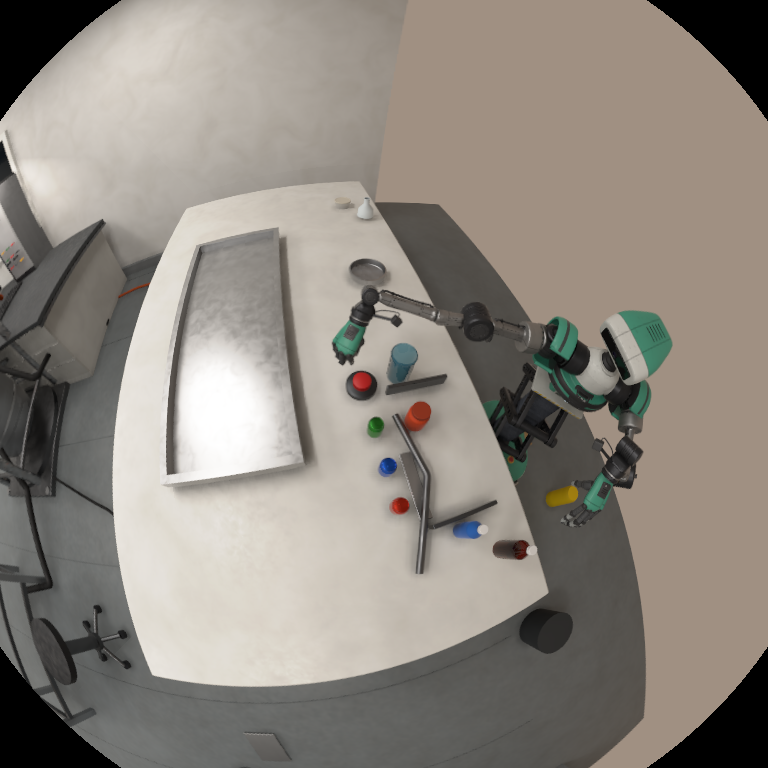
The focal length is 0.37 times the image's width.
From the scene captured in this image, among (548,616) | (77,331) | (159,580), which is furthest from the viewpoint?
(77,331)

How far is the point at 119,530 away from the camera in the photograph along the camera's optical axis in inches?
23.90

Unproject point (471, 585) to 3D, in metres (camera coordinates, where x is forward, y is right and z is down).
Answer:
(0.729, 0.289, 0.666)

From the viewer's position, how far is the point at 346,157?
2197 mm

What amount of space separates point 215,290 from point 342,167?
7.070 feet

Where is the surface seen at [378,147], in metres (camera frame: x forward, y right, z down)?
(2.170, -0.057, -2.436)

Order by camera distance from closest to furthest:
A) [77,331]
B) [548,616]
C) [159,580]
[159,580]
[548,616]
[77,331]

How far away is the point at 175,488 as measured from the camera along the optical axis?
746 millimetres

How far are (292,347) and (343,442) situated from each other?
0.444m

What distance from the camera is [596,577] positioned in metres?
1.370

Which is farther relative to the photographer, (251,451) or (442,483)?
(442,483)

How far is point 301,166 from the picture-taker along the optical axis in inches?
84.62

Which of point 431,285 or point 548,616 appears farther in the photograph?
point 431,285

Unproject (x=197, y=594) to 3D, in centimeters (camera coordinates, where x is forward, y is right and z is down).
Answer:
(58.6, -60.9, 68.7)

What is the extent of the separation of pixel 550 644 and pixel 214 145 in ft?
15.356

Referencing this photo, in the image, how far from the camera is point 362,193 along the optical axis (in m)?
1.870

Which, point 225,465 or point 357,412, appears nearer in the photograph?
point 225,465

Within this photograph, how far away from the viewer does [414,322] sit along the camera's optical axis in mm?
1228

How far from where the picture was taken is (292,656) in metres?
0.544

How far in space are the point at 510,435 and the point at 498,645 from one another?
4.707ft

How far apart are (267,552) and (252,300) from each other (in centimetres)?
103.6

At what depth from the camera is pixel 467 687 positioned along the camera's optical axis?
96.9 cm

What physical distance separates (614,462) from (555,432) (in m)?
0.611
